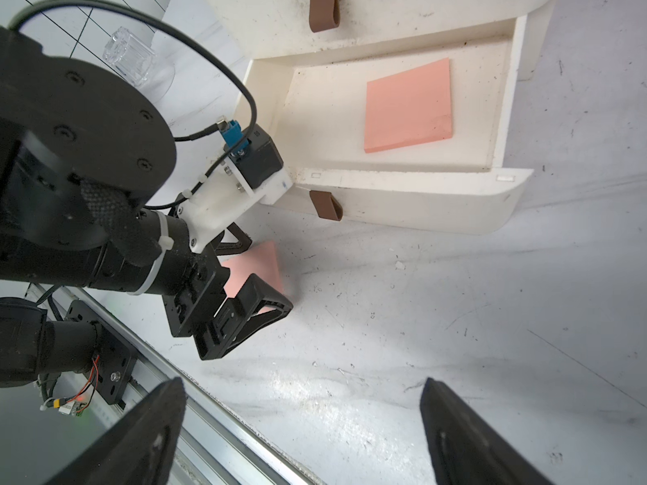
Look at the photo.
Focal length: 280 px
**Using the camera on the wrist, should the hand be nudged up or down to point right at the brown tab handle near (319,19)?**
up

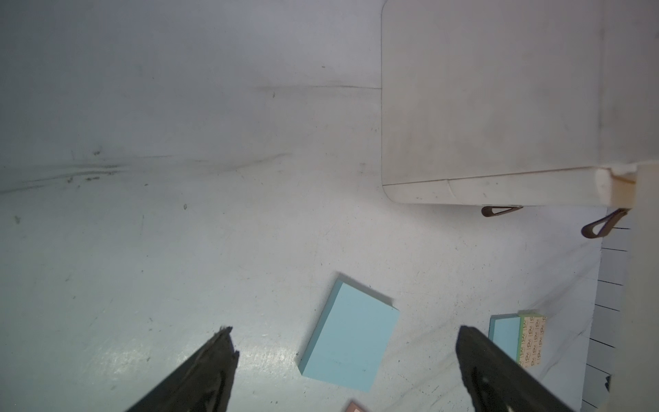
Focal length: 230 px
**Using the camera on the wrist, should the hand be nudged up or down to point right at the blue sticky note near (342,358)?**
down

